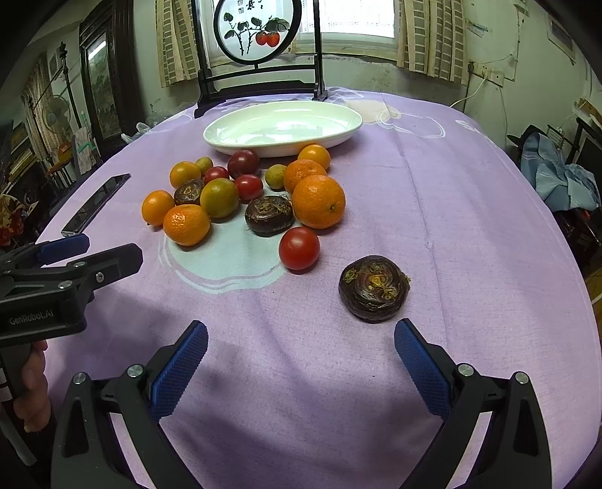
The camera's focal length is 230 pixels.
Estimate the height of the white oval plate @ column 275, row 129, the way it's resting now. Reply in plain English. As it sits, the white oval plate @ column 275, row 129 is 0.036 m tall.
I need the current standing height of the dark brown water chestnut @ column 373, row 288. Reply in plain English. The dark brown water chestnut @ column 373, row 288 rises 0.022 m from the table.
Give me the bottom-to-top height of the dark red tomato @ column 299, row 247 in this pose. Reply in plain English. The dark red tomato @ column 299, row 247 stands 0.023 m high.
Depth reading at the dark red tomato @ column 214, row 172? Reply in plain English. In camera coordinates, the dark red tomato @ column 214, row 172 has a depth of 0.238 m.
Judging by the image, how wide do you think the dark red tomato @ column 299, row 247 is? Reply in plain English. The real-world width of the dark red tomato @ column 299, row 247 is close to 0.029 m.
